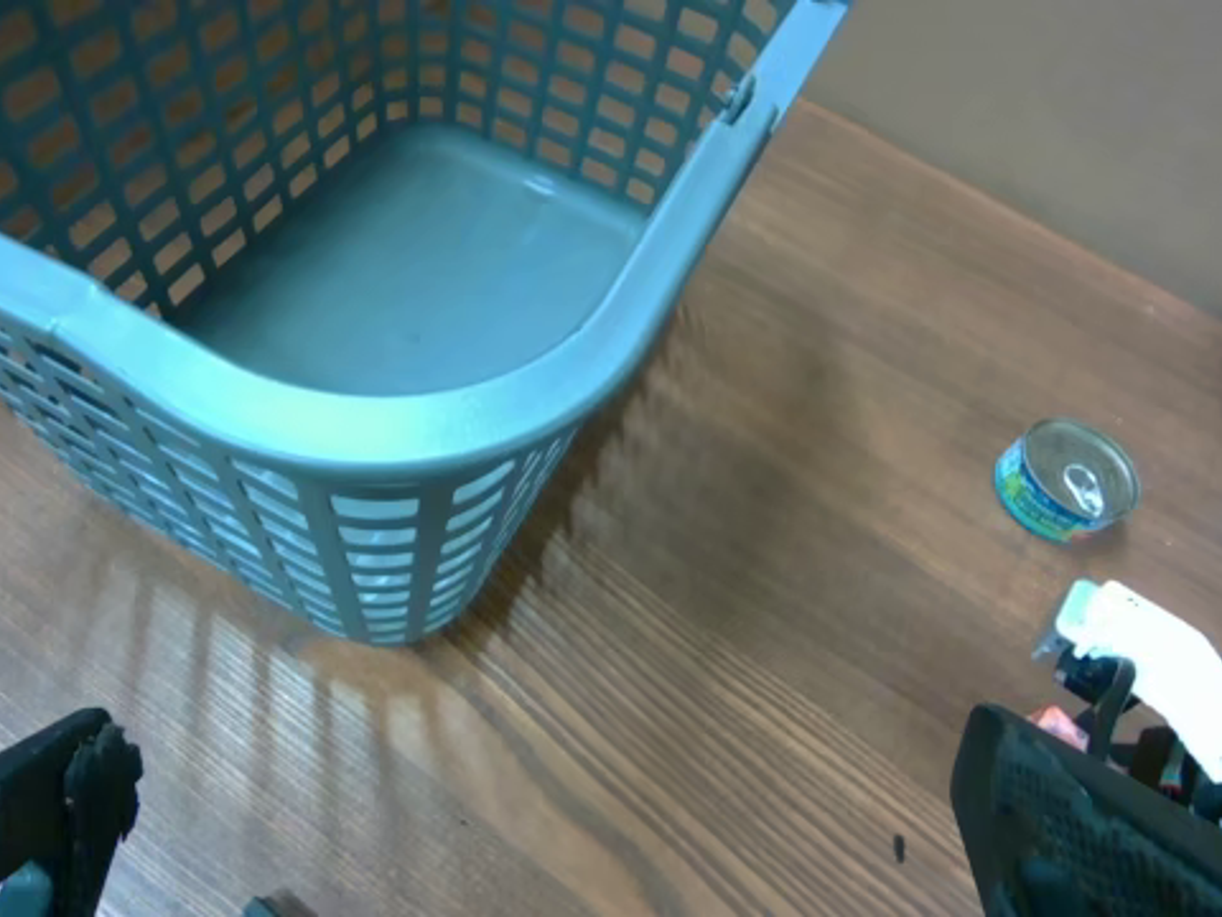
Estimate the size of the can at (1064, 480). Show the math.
Real size ≈ 8.1 cm
Endpoints: (1012, 516), (1115, 446)
Size in the image = √((1115 − 1012)² + (516 − 446)²) = 125 px
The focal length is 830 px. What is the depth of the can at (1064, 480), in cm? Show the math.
Depth = focal length × real size ÷ size in the image = 830 × 8.1 ÷ 125 = 53.8 cm
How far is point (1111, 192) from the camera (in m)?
0.659
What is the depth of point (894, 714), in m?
0.442
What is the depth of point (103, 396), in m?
0.231
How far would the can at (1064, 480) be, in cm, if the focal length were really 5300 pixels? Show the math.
Depth = focal length × real size ÷ size in the image = 5300 × 8.1 ÷ 125 = 343.4 cm
